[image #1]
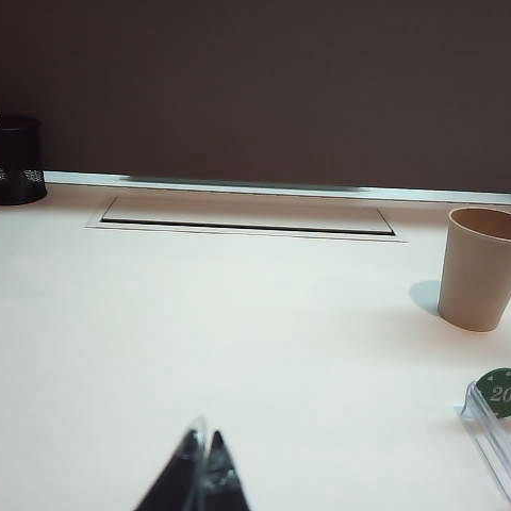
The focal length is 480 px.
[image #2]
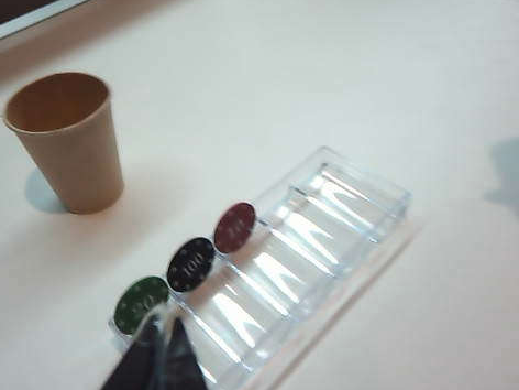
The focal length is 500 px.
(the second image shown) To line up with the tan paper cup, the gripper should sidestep left.
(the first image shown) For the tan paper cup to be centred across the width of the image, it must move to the left.
